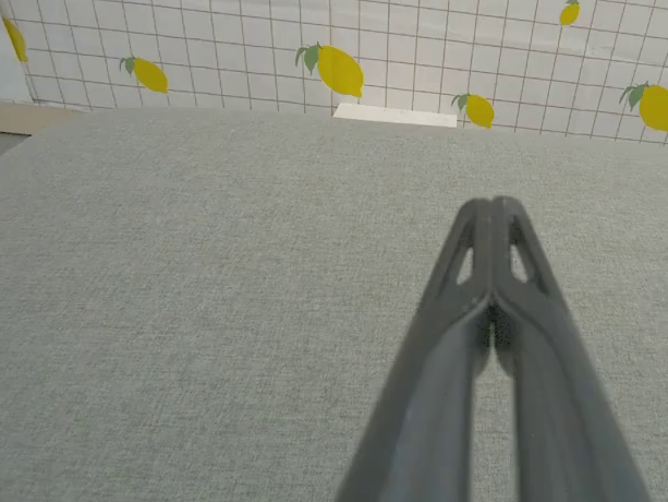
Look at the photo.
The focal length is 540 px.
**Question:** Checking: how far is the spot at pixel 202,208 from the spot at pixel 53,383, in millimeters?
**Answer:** approx. 129 millimeters

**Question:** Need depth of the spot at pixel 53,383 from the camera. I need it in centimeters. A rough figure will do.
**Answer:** approx. 27 centimeters

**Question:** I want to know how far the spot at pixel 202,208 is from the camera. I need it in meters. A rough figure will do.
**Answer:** approx. 0.36 meters

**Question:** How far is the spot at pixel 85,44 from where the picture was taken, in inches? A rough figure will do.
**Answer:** approx. 40 inches

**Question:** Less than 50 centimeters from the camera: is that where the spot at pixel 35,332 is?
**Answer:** yes

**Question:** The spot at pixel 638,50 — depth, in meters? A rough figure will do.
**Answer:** approx. 0.79 meters

